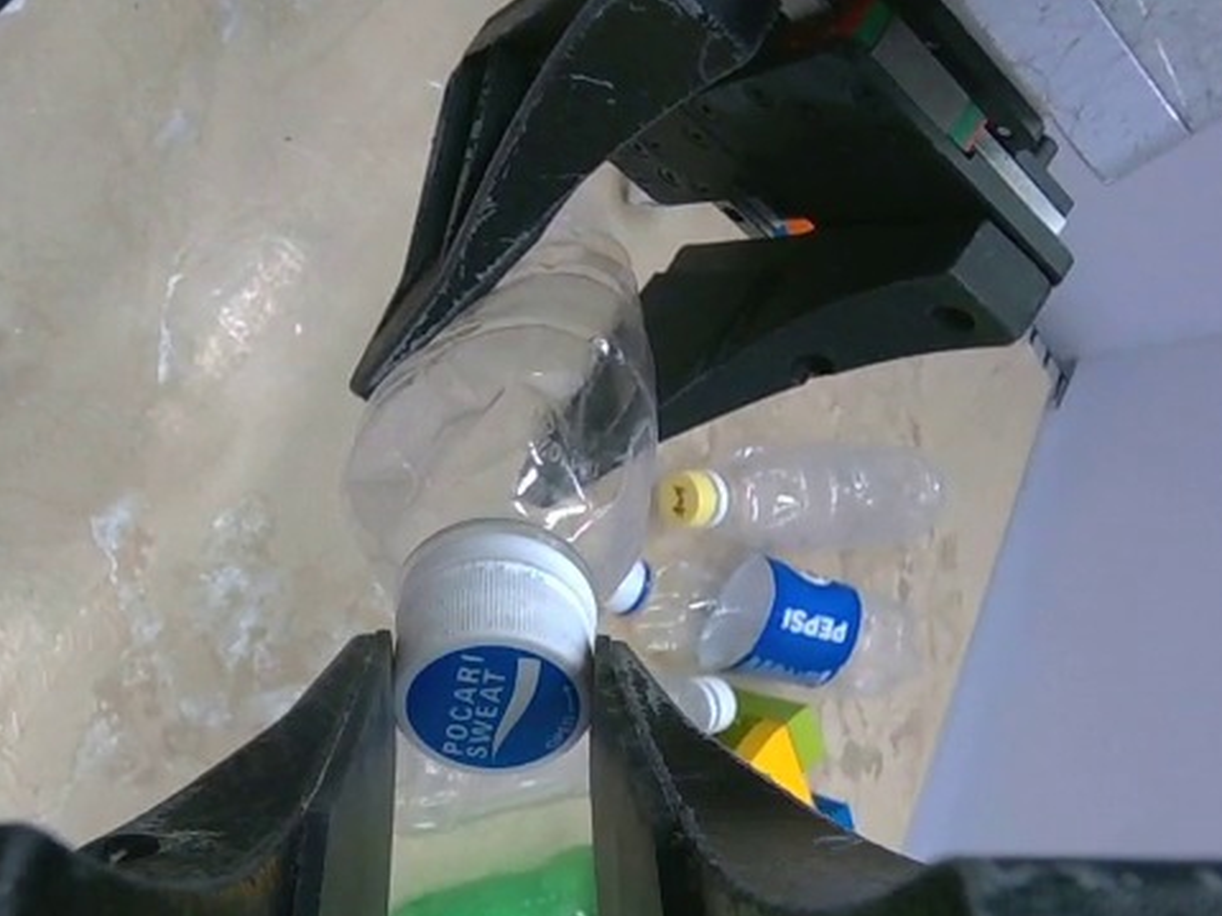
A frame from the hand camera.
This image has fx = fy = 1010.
When sorting by increasing size, is it an error if the blue-labelled bottle near (498, 475) comes later than the white bottle cap near (498, 605)?
[A] no
[B] yes
Answer: A
After setting the jaws for the blue-labelled bottle near (498, 475) and then reaching for the white bottle cap near (498, 605), is the jaw gap too wide or too narrow?
[A] too narrow
[B] too wide
Answer: B
